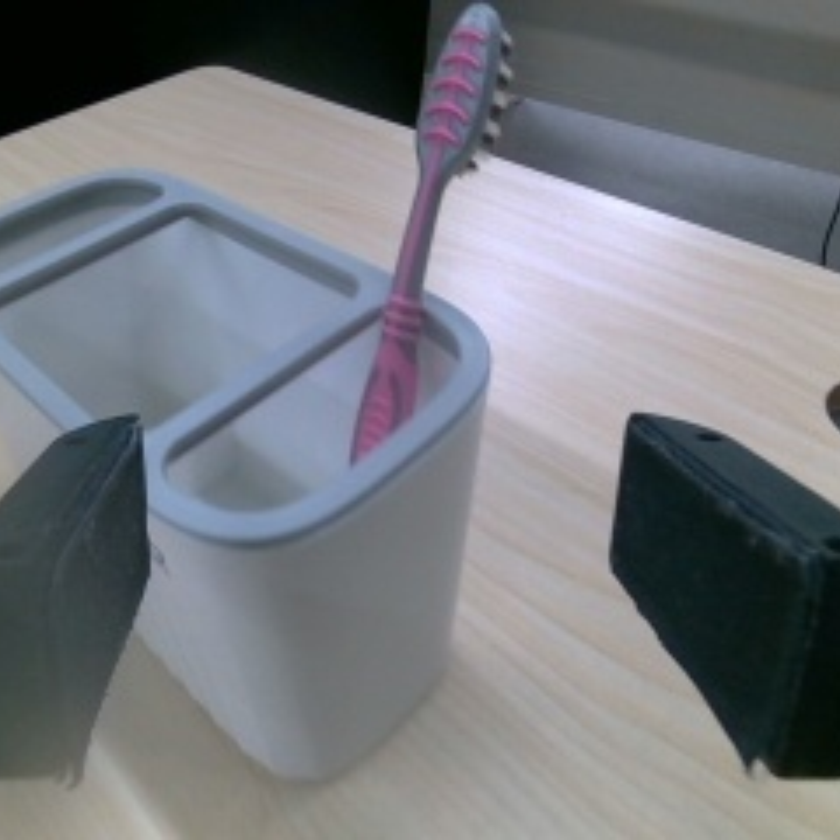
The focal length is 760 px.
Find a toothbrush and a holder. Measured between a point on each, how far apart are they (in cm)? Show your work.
Toothbrush: at (421, 246), depth ≈ 15.3 cm
Holder: at (309, 579), depth ≈ 13.3 cm
Offset across the image ≈ 6.7 cm
Depth offset = 15.3 − 13.3 = 2.0 cm
Total distance = √(offset across the image² + depth offset²) = √(6.7² + 2.0²) = 7.0 cm
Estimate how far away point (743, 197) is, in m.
1.646
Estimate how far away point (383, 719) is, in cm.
19.7
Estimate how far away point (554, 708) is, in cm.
21.2
